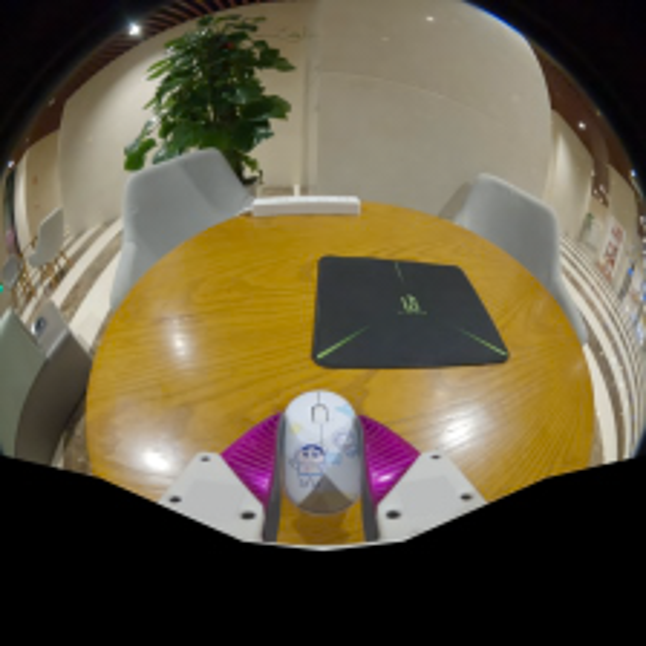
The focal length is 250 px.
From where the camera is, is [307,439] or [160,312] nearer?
[307,439]

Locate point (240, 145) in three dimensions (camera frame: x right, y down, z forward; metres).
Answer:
(-0.429, -0.916, 1.018)

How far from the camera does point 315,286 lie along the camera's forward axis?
1.108 feet

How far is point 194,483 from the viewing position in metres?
0.073

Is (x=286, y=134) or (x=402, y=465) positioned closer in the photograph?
(x=402, y=465)

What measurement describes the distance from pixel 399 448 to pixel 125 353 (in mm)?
321

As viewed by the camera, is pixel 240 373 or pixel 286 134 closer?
pixel 240 373

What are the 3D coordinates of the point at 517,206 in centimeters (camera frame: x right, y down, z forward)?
(85.8, -51.2, 76.4)

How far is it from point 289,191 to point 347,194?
265.2 centimetres

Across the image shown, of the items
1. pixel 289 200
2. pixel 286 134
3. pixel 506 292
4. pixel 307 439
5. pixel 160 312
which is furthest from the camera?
pixel 286 134

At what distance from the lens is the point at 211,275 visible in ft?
1.165

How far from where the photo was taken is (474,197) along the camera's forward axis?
0.853 metres

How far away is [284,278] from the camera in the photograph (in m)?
0.350

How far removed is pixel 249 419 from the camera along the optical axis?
0.208 metres

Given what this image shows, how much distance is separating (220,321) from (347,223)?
1.086ft

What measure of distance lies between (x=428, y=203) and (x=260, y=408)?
3.730 feet

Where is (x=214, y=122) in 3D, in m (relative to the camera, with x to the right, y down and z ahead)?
(-0.647, -1.189, 1.025)

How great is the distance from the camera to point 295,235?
0.443m

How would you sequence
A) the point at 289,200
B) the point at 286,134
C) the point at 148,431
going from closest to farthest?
the point at 148,431, the point at 289,200, the point at 286,134

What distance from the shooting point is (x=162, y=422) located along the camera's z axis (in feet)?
0.637

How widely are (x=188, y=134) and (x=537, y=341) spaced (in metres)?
1.507

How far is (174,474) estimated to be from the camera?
0.161 m

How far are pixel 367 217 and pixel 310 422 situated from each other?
1.602 ft
